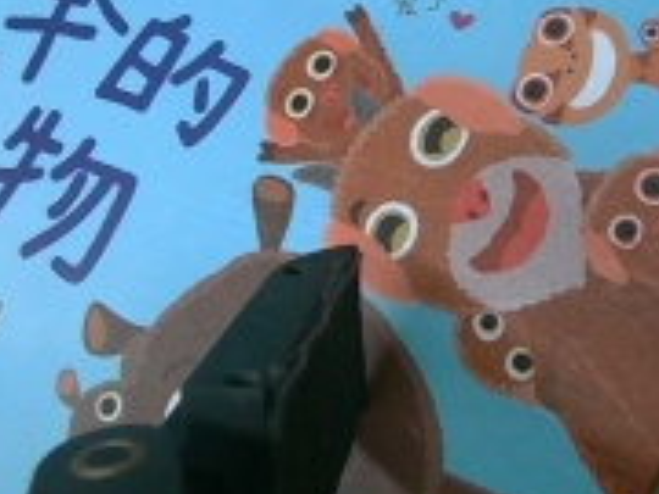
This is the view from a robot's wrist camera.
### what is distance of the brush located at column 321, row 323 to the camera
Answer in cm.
not in this picture

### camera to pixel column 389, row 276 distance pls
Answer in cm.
11.8

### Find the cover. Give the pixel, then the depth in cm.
column 276, row 89, 13.3 cm

